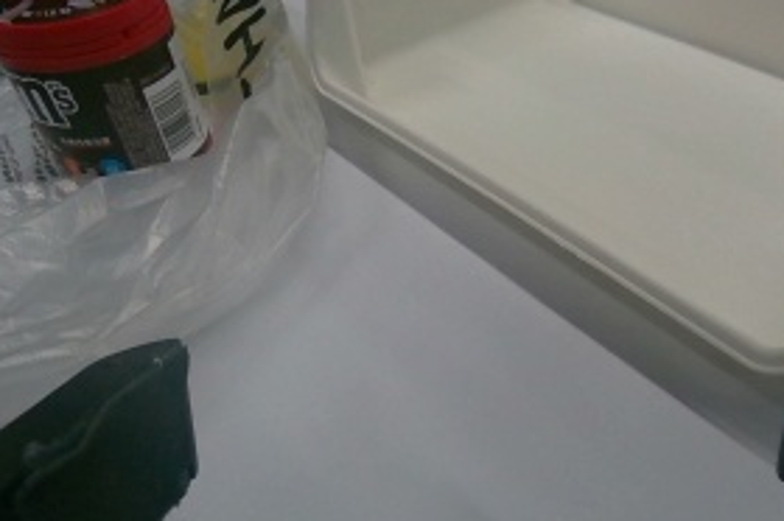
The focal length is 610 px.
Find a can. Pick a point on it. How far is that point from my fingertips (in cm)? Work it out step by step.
Where the fingertips would meet: at (480, 359), depth ≈ 11.2 cm
Can: at (82, 43), depth ≈ 20.7 cm
Forward = object depth - fingertip depth = 20.7 - 11.2 = 9.5 cm
Right of the fingertips ≈ -12.9 cm
Down from the fingertips ≈ -10.3 cm
Distance = sqrt(forward^2 + right^2 + down^2) = sqrt(9.5^2 + (-12.9)^2 + (-10.3)^2) = 19.0 cm
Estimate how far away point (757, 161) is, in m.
0.263
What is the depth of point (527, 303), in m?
0.213
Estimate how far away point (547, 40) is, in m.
0.337
